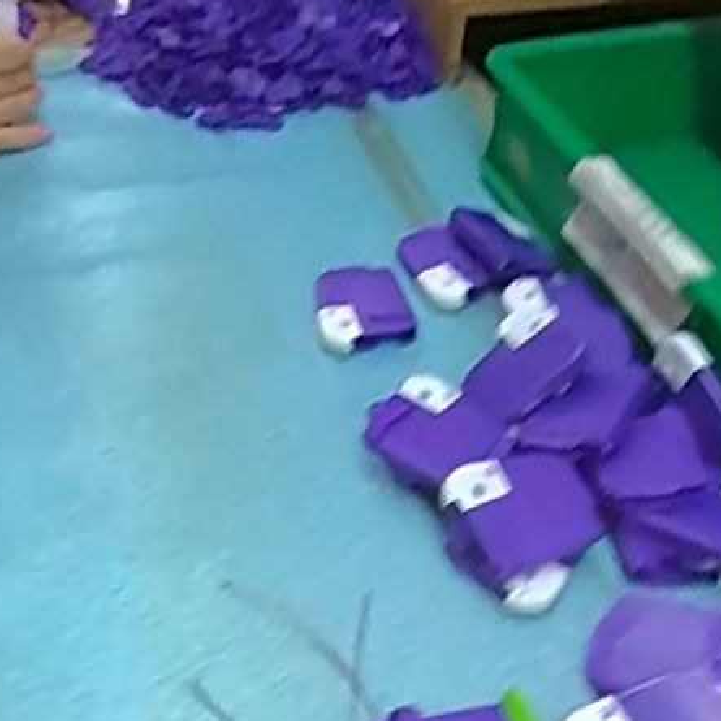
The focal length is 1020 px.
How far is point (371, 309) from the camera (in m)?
0.55
